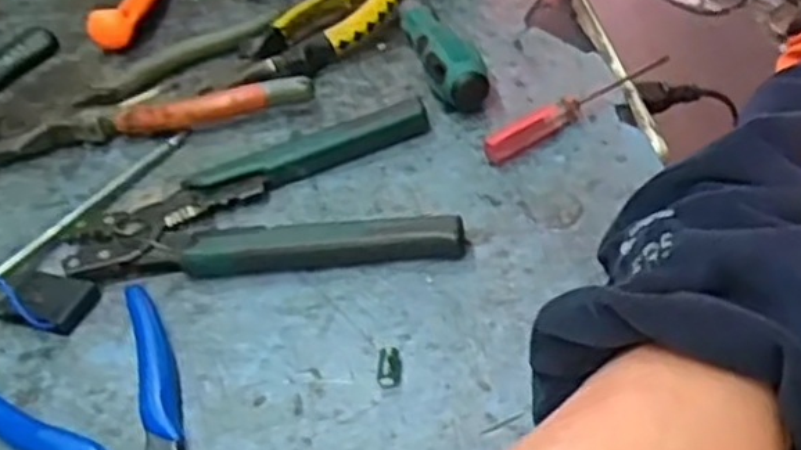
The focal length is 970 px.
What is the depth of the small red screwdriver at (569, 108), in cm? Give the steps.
Edge pixels: (486, 154), (668, 56)
Physical span across the line of sight ≈ 10.9 cm
Span in the image = √((668 − 486)² + (154 − 56)²) = 207 px
Depth = focal length × physical span / span in the image = 970 × 10.9 / 207 = 51.1 cm
